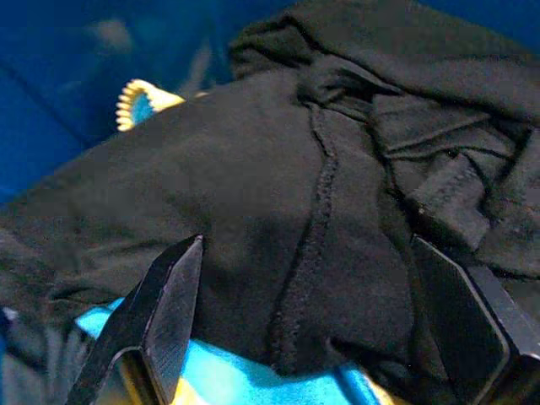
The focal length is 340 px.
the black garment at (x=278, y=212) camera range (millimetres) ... 114
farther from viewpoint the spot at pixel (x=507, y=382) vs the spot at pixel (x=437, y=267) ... spot at pixel (x=437, y=267)
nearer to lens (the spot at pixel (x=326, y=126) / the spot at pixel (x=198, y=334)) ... spot at pixel (x=198, y=334)
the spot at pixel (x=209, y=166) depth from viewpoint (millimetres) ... 131
